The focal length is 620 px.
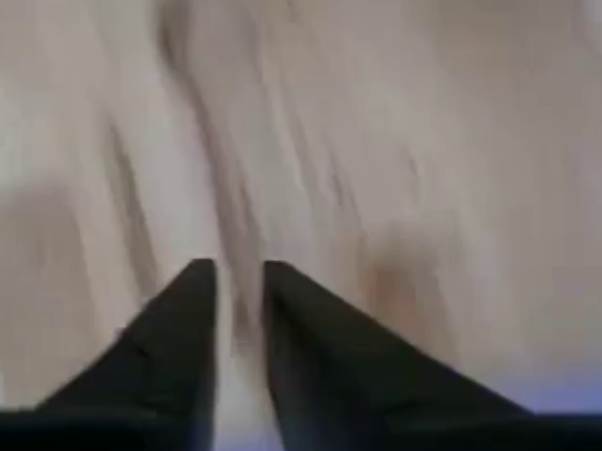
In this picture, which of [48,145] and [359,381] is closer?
[359,381]

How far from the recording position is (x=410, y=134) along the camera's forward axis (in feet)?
0.685

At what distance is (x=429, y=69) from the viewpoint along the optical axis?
0.690ft

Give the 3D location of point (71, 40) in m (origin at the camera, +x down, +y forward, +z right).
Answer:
(-0.072, 0.225, -0.090)

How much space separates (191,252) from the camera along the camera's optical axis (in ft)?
0.695

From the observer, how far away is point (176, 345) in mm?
71

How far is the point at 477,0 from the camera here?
0.693ft

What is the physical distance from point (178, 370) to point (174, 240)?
152 millimetres

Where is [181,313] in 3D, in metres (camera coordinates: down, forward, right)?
(0.011, 0.079, -0.015)

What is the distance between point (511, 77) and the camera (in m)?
0.208

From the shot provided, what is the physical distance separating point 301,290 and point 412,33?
0.481 ft

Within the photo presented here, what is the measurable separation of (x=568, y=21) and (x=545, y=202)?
0.058m

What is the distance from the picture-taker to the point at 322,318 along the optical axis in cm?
8.2

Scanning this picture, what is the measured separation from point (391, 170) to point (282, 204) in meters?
0.037

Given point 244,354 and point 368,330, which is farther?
point 244,354

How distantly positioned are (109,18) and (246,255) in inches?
4.21

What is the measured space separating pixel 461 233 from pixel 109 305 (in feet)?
0.394

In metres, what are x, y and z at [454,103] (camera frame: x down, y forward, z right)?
(-0.040, 0.208, 0.048)

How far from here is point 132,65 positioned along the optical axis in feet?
0.727

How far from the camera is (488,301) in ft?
0.660
